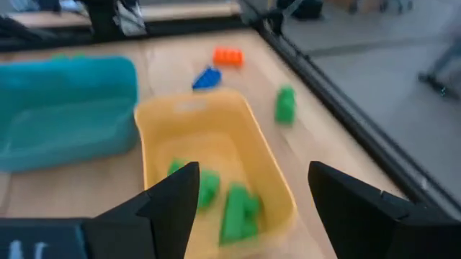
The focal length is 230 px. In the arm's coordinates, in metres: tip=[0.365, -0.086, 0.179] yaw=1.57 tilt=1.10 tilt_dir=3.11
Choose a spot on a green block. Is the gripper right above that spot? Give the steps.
Green block: pixel (285, 103)
Spot straight below the gripper: below the picture
Error right in the picture ~ 0.085 m
Error up in the picture ~ 0.225 m
Picture right, in the arm's axes = (cos(yaw), sin(yaw)) = (cos(1.57), sin(1.57)) = (0.001, 1.000)
Picture up, in the arm's axes = (-sin(yaw), cos(yaw)) = (-1.000, 0.001)
Move = error right * picture right + error up * picture up = 0.085 * (0.001, 1.000) + 0.225 * (-1.000, 0.001) = (-0.225, 0.085) m
New position = tip + move = (0.365, -0.086) + (-0.225, 0.085) = (0.140, -0.001) m
Distance to move = sqrt((-0.225)**2 + 0.085**2) = 0.241 m
Lined up (within 0.02 m)? 0.241 >= 0.02, so no
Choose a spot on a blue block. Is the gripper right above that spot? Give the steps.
Blue block: pixel (207, 81)
Spot straight below the gripper: below the picture
Error right in the picture ~ -0.046 m
Error up in the picture ~ 0.288 m
Picture right, in the arm's axes = (cos(yaw), sin(yaw)) = (cos(1.57), sin(1.57)) = (0.001, 1.000)
Picture up, in the arm's axes = (-sin(yaw), cos(yaw)) = (-1.000, 0.001)
Move = error right * picture right + error up * picture up = -0.046 * (0.001, 1.000) + 0.288 * (-1.000, 0.001) = (-0.288, -0.046) m
New position = tip + move = (0.365, -0.086) + (-0.288, -0.046) = (0.077, -0.132) m
Distance to move = sqrt((-0.288)**2 + (-0.046)**2) = 0.292 m
Lined up (within 0.02 m)? 0.292 >= 0.02, so no
